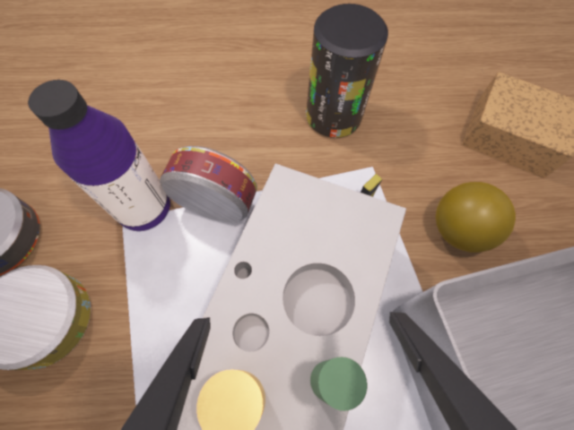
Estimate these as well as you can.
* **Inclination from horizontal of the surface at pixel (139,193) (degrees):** 90°
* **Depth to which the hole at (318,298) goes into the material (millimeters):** 20mm
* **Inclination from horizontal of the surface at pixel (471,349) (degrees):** 0°
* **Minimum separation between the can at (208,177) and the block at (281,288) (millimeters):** 12mm
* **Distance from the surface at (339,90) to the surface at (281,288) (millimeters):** 196mm
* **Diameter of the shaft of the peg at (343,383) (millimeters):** 25mm
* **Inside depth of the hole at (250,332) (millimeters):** 12mm
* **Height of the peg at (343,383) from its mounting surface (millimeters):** 61mm
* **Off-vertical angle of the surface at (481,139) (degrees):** 0°
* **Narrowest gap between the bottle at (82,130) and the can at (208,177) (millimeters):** 4mm
